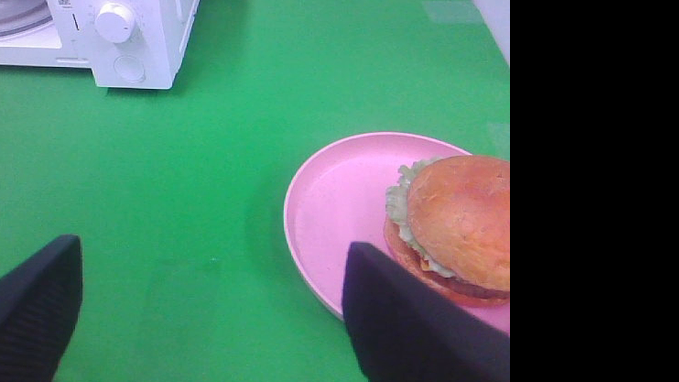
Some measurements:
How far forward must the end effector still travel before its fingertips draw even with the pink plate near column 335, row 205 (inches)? 10.7 inches.
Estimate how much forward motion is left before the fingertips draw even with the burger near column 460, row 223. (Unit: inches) 6.6 inches.
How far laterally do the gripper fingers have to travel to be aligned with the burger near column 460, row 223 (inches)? 6.5 inches right.
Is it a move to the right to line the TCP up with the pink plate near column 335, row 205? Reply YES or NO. YES.
